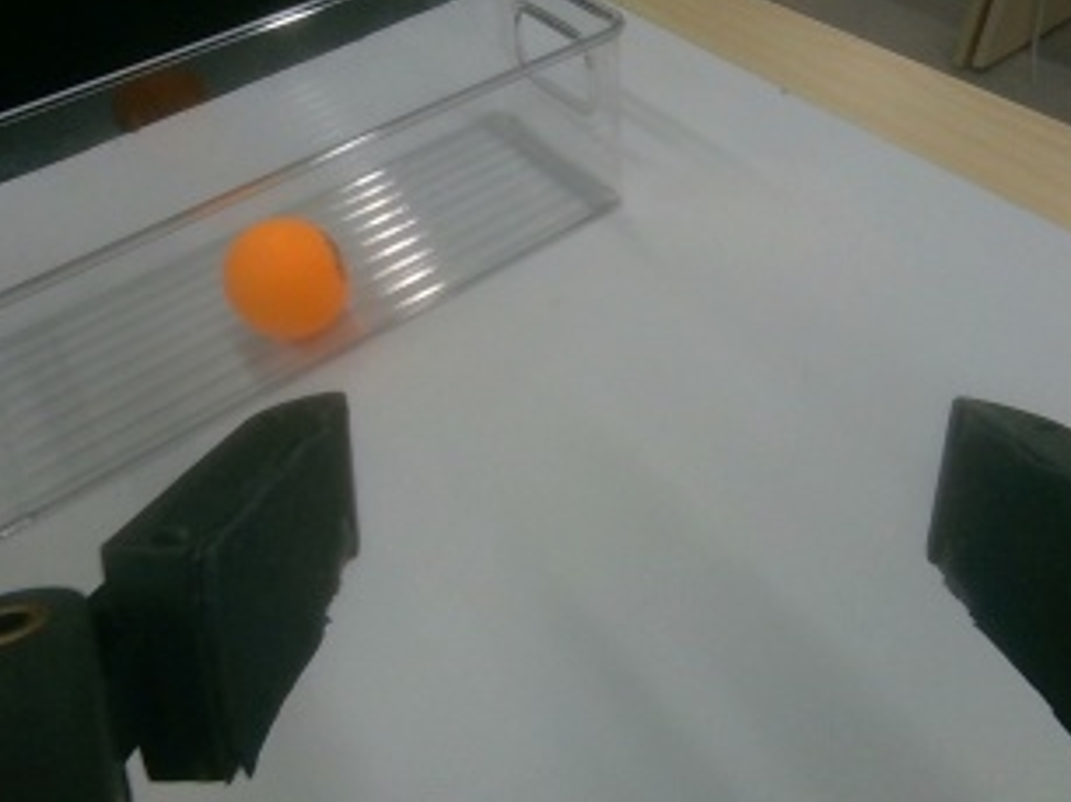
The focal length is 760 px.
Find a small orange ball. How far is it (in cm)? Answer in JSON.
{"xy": [281, 264], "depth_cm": 24.3}
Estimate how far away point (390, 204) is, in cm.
25.4
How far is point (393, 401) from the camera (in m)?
0.252
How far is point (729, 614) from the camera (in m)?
0.200
